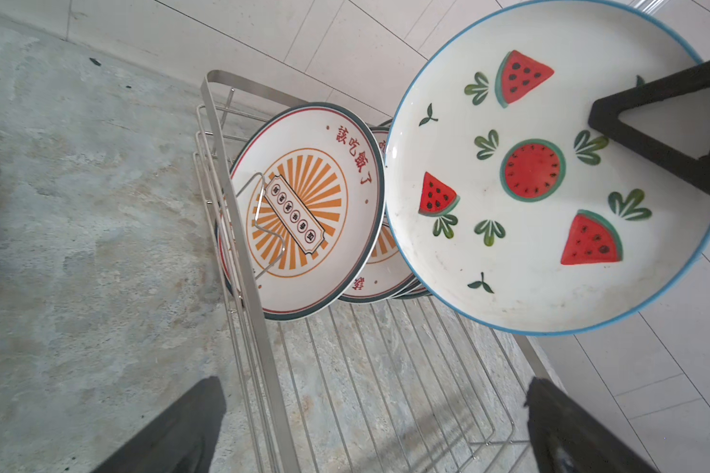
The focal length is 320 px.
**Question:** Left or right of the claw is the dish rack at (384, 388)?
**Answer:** right

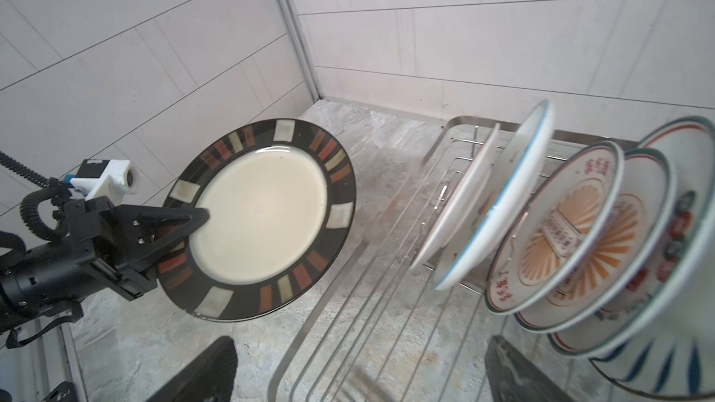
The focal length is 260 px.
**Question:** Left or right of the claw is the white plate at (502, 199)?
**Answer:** right

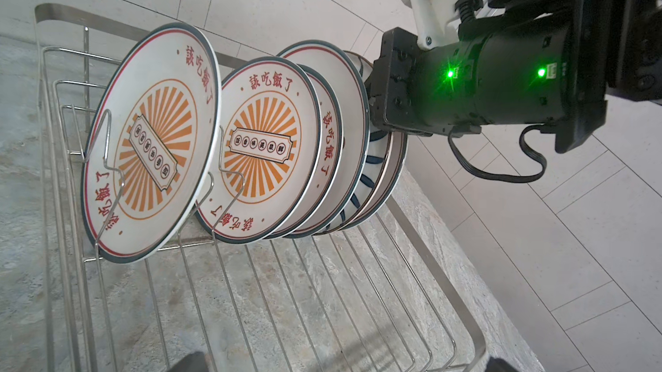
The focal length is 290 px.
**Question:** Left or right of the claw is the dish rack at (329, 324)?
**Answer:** left

